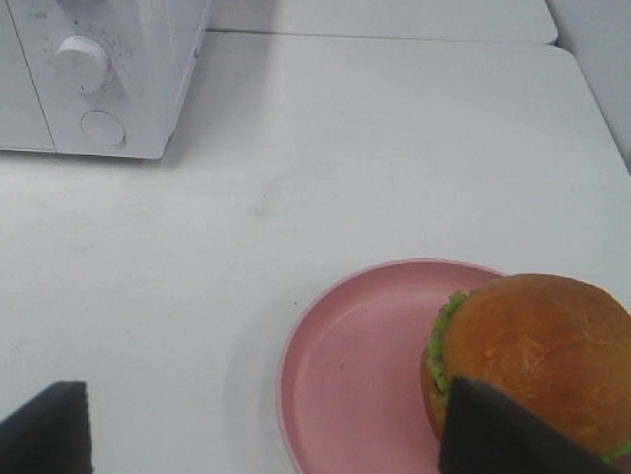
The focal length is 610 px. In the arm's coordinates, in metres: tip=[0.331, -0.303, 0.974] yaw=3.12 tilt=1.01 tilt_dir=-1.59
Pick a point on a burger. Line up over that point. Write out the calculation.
Burger: at (541, 357)
Spot straight below the gripper: below the image
Gap right in the image ≈ 0.133 m
Gap up in the image ≈ 0.091 m
Image right, in the arm's axes = (cos(yaw), sin(yaw)) = (cos(3.12), sin(3.12)) = (-1.000, 0.022)
Image up, in the arm's axes = (-sin(yaw), cos(yaw)) = (-0.022, -1.000)
Move = gap right · image right + gap up · image up = 0.133 · (-1.000, 0.022) + 0.091 · (-0.022, -1.000) = (-0.135, -0.088) m
Target = tip + move = (0.331, -0.303) + (-0.135, -0.088) = (0.196, -0.391) m
Distance to move = √((-0.135)² + (-0.088)²) = 0.161 m
Lined up before the move (within 0.02 m)? 0.161 ≥ 0.02, so no
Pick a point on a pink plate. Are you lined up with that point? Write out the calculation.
Pink plate: at (365, 400)
Spot straight below the gripper: below the image
Gap right in the image ≈ 0.069 m
Gap up in the image ≈ 0.115 m
Image right, in the arm's axes = (cos(yaw), sin(yaw)) = (cos(3.12), sin(3.12)) = (-1.000, 0.022)
Image up, in the arm's axes = (-sin(yaw), cos(yaw)) = (-0.022, -1.000)
Move = gap right · image right + gap up · image up = 0.069 · (-1.000, 0.022) + 0.115 · (-0.022, -1.000) = (-0.072, -0.113) m
Target = tip + move = (0.331, -0.303) + (-0.072, -0.113) = (0.259, -0.416) m
Distance to move = √((-0.072)² + (-0.113)²) = 0.134 m
Lined up (within 0.02 m)? 0.134 ≥ 0.02, so no
